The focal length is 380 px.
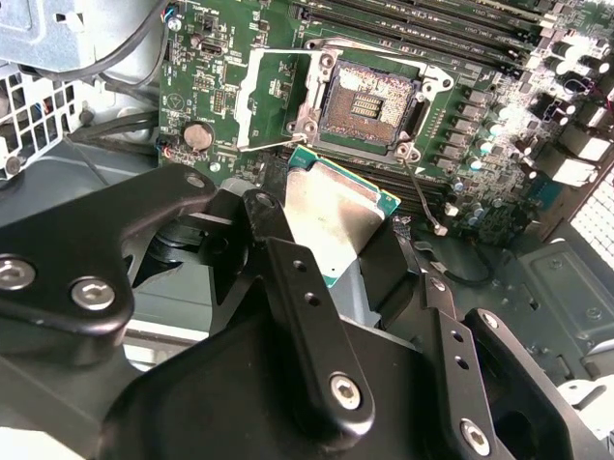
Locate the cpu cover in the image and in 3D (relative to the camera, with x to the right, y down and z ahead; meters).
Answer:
(249, 94), at (-0.040, -0.095, 0.265)

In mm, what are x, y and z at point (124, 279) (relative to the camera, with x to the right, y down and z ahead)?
(-33, 9, 69)

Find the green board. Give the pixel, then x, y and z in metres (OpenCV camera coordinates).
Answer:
(214, 66), at (-0.062, -0.110, 0.254)

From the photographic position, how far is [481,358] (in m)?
0.10

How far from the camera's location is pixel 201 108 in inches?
10.70

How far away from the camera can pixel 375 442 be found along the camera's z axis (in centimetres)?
6.6

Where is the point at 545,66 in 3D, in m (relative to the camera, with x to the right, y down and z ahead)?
(0.157, -0.108, 0.249)

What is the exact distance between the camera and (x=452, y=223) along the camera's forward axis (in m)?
0.32

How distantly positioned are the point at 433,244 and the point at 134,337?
0.23m

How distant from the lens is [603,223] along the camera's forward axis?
251 millimetres

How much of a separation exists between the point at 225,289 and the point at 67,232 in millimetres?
45

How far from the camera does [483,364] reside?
4.09 inches

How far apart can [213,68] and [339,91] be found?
8.7 cm

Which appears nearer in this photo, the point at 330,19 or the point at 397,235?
the point at 397,235

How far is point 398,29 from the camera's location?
0.776 feet

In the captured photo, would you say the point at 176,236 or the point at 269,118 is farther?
the point at 269,118

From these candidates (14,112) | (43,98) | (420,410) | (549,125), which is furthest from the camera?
(549,125)

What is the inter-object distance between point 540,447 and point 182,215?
10.1 centimetres

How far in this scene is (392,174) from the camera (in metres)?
0.30
